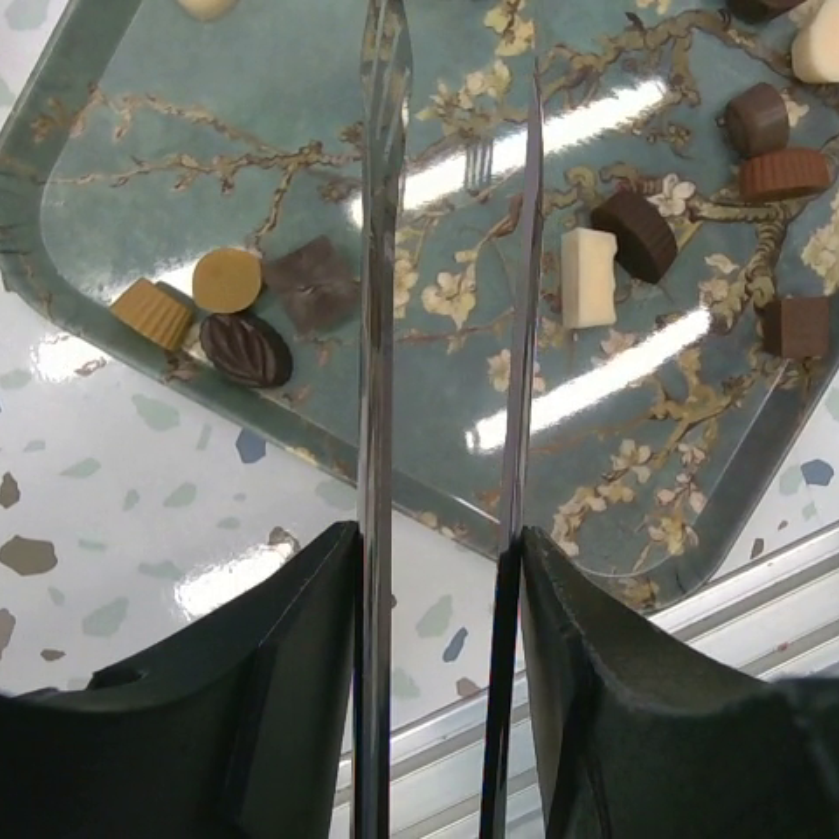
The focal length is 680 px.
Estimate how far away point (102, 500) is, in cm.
26.3
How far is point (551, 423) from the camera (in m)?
0.275
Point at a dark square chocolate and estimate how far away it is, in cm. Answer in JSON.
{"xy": [797, 322], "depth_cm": 26.5}
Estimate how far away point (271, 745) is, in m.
0.077
